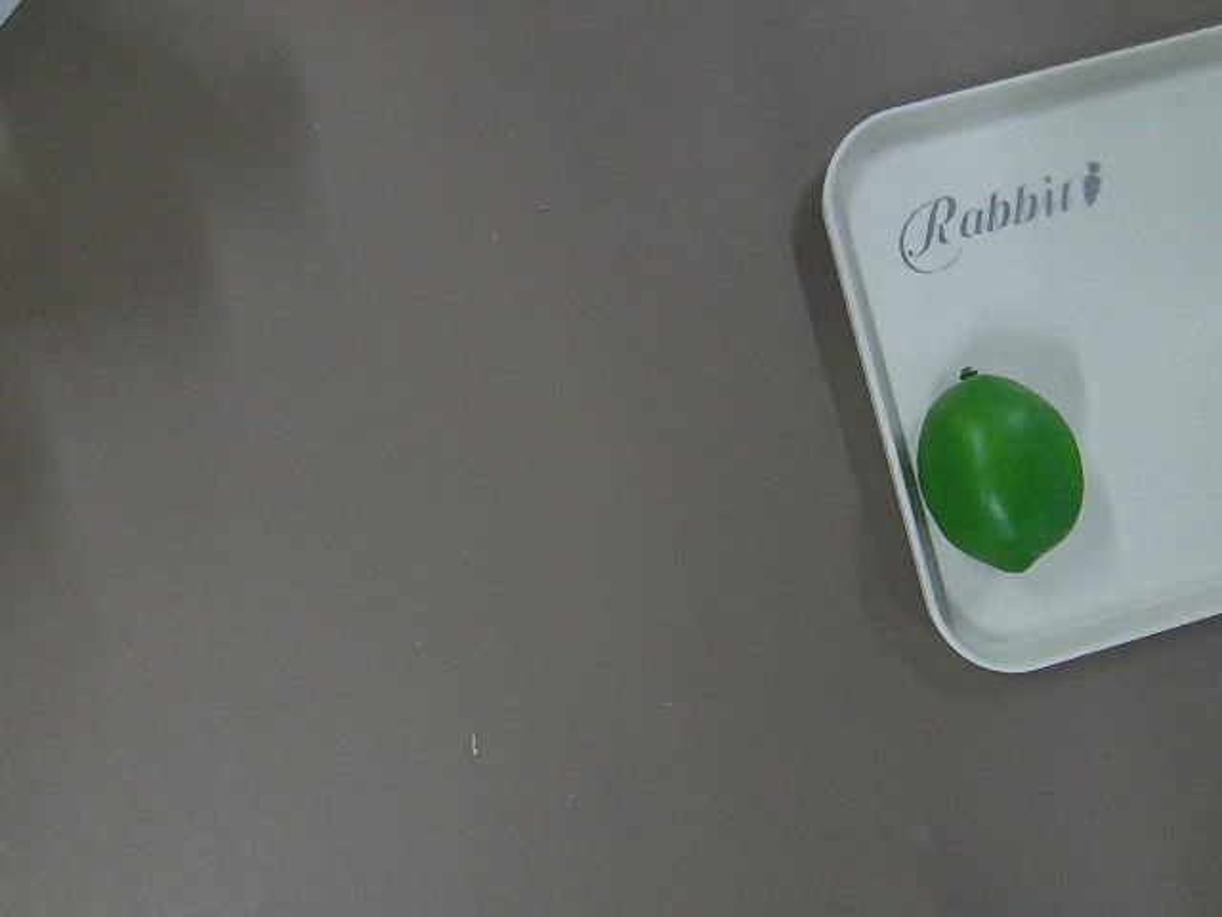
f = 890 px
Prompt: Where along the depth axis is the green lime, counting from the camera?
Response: 12.0 in or so.

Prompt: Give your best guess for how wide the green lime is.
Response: Maybe 2.5 in.

